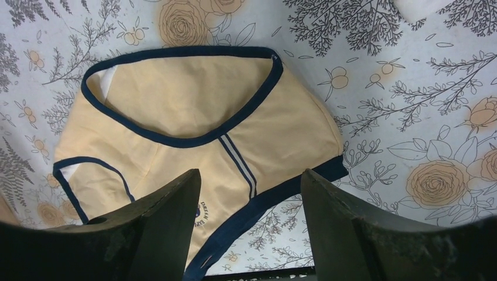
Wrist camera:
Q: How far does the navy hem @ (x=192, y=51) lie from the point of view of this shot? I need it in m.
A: Estimated at 0.190 meters.
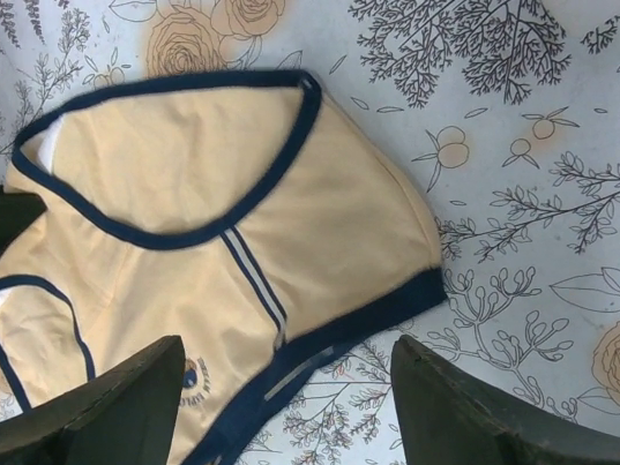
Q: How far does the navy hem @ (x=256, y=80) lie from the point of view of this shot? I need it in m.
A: Estimated at 0.204 meters.
